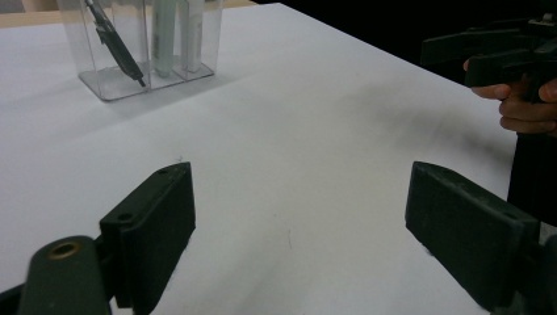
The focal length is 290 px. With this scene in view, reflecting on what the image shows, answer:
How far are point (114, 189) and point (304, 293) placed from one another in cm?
13.8

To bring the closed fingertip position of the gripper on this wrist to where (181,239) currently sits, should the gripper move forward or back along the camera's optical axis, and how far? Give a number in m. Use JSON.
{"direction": "back", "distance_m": 0.025}

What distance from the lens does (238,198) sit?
0.206m

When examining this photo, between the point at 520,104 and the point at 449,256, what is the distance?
283 mm

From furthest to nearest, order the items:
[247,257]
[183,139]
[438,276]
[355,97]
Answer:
[355,97]
[183,139]
[438,276]
[247,257]

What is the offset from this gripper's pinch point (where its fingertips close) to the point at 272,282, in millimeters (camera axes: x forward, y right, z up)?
(52, -13, -66)

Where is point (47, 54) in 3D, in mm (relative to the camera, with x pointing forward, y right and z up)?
(287, -234, 105)

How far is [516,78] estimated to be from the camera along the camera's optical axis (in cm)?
21.7

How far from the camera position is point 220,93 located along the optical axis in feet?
0.999

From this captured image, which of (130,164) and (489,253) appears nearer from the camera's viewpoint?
(489,253)

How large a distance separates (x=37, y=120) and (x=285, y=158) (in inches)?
7.77

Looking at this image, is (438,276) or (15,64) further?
(15,64)

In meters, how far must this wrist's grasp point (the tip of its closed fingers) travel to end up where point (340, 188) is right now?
0.133

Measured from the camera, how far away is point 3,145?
19.4cm

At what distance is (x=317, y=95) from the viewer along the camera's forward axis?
13.77 inches

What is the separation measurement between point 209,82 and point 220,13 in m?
0.071

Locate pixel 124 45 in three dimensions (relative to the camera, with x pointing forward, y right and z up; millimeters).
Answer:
(231, -126, 92)

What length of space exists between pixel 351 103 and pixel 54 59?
324 mm

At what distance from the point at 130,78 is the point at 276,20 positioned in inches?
14.40

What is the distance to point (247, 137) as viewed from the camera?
26.0cm

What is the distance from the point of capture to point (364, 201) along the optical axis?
0.233 m

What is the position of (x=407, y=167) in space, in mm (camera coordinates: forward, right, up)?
(282, 128, -9)

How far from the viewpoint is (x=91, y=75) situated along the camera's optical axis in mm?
240

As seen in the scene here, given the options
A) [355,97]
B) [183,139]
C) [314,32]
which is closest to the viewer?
[183,139]

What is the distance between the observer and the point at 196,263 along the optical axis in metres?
0.164

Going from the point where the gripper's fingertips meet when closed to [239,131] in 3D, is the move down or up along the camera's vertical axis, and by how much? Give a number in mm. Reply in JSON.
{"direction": "up", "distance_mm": 31}
